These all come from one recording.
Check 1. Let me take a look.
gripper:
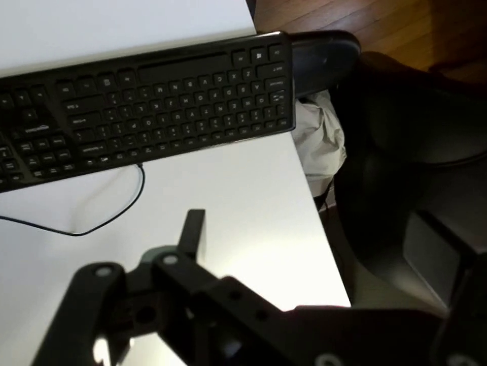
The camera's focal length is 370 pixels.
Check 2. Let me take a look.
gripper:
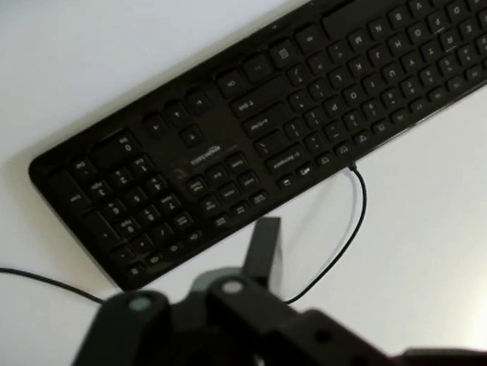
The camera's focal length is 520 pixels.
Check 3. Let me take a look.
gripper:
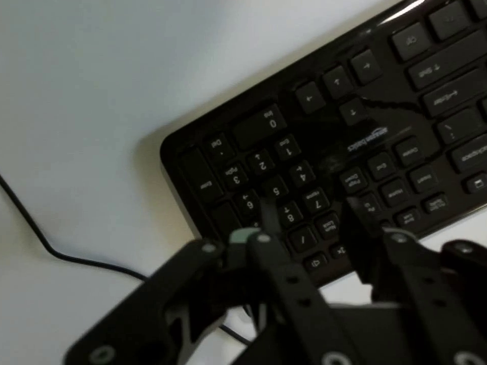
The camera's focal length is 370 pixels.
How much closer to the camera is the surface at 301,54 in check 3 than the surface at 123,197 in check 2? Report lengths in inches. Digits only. 7.6
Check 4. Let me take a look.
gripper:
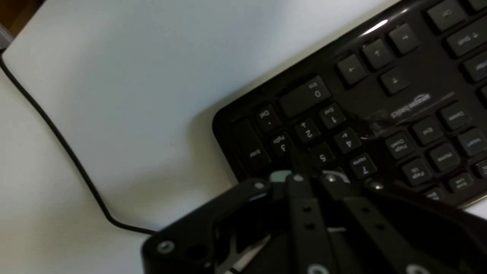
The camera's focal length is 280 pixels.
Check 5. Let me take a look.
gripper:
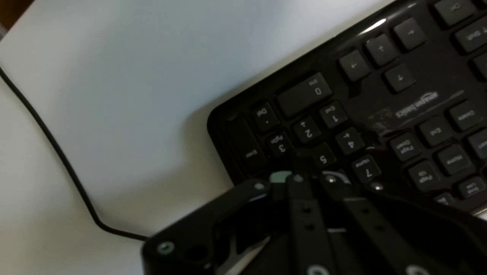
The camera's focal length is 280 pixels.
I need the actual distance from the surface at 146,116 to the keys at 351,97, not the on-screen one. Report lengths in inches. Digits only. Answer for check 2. 6.5
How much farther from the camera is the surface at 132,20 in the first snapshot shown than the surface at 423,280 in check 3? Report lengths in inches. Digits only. 12.9
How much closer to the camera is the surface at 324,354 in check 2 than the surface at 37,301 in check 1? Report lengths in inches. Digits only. 20.7
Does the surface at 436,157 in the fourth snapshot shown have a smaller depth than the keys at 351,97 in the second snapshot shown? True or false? True
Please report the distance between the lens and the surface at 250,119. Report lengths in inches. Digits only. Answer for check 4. 7.7
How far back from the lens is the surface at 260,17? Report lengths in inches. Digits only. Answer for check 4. 8.2
